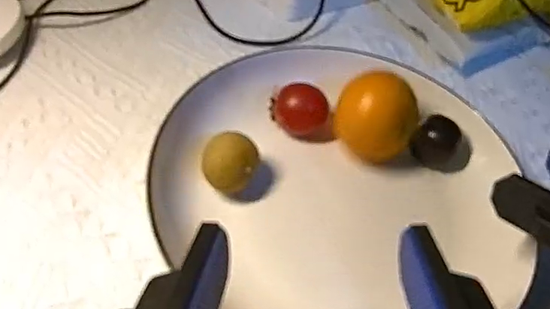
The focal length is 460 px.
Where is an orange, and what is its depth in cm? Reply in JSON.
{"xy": [378, 107], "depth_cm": 20.5}
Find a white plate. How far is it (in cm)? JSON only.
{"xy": [315, 296], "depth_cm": 18.1}
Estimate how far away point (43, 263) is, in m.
0.164
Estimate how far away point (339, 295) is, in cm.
18.3
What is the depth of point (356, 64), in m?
0.255
